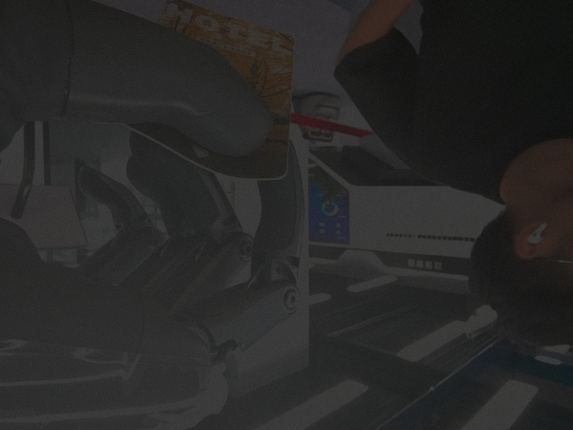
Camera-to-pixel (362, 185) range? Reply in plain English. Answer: Pixel (362, 185) is at a depth of 104.8 centimeters.
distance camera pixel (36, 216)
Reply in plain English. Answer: The distance from the camera to pixel (36, 216) comes out to 91.4 centimeters.
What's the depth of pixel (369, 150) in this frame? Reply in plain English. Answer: From the lens, pixel (369, 150) is about 122.0 centimeters away.
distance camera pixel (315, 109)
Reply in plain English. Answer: The picture puts pixel (315, 109) at a depth of 399.1 centimeters.
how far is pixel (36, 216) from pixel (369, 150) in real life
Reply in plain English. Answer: distance from pixel (369, 150) to pixel (36, 216) is roughly 95.1 centimeters
